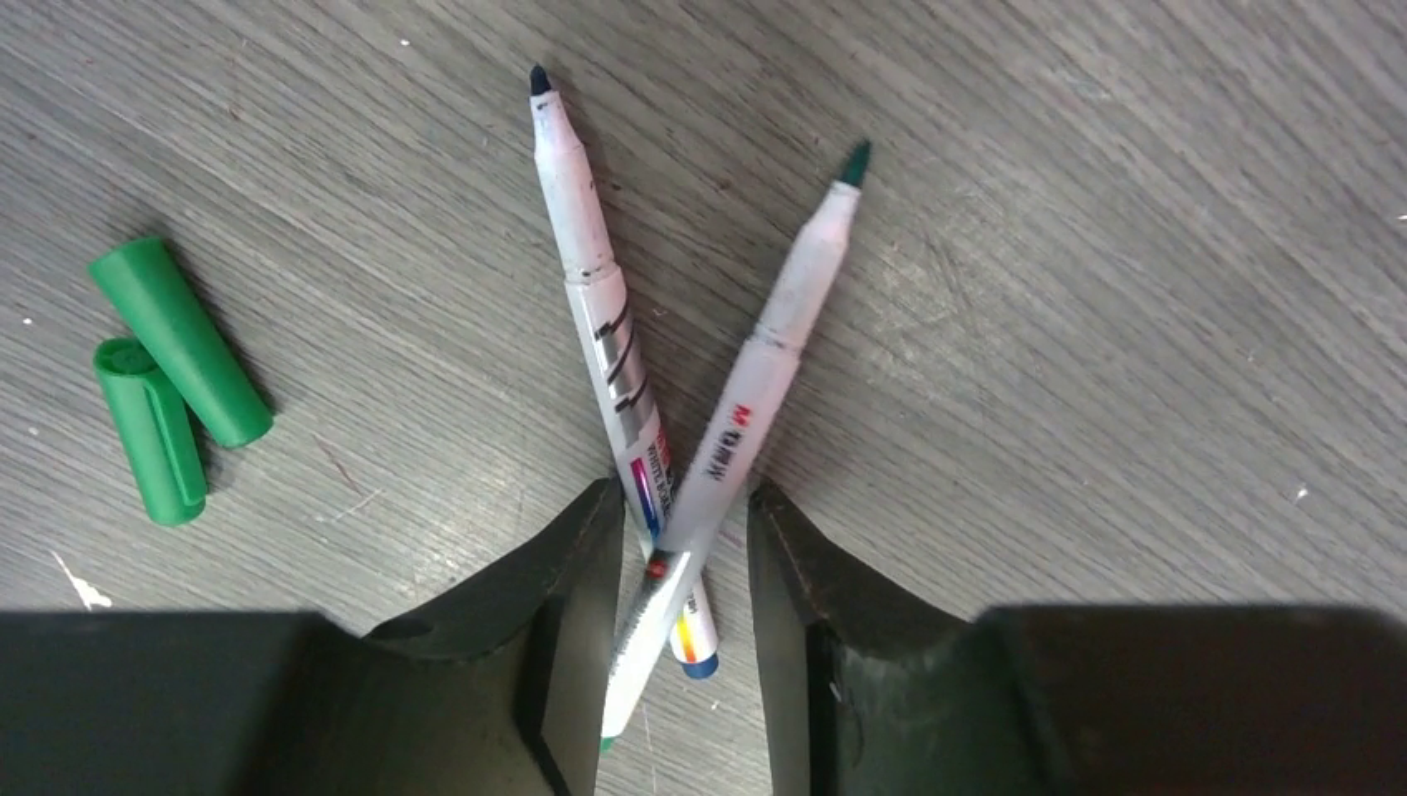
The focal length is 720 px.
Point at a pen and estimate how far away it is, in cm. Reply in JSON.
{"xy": [769, 357], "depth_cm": 12.4}
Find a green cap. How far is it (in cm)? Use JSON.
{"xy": [133, 272], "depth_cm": 12.4}
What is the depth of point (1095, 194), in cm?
11.2
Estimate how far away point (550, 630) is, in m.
0.07
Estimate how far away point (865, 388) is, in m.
0.13
